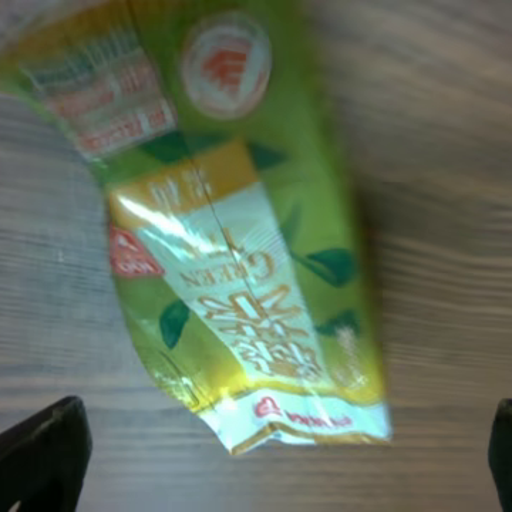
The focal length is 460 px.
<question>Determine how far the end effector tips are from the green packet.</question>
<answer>About 7.7 centimeters from the green packet.</answer>
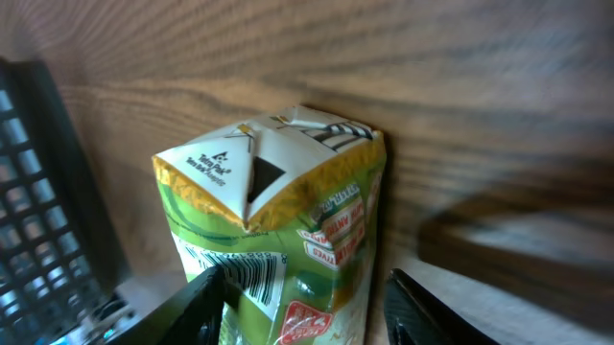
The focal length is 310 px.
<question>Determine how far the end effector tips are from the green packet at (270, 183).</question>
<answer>About 3.9 centimeters from the green packet.</answer>
